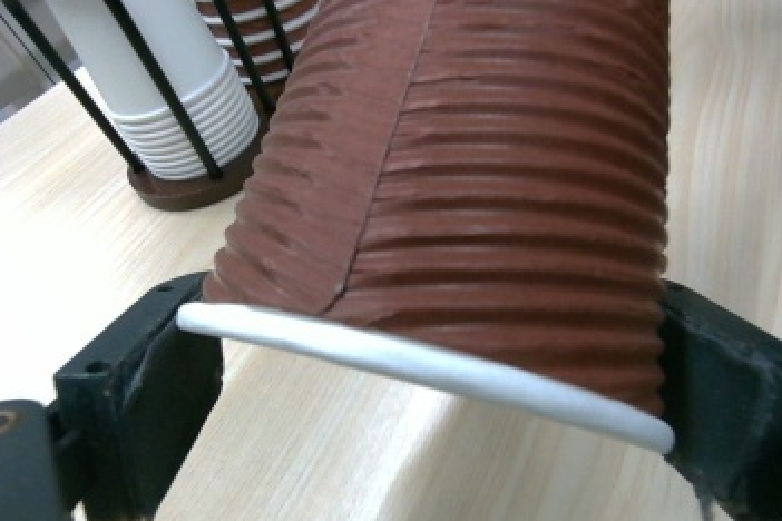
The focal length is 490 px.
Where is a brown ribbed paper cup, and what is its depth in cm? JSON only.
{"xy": [453, 214], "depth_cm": 6.2}
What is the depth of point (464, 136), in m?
0.065
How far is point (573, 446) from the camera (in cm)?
15.3
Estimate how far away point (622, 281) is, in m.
0.067
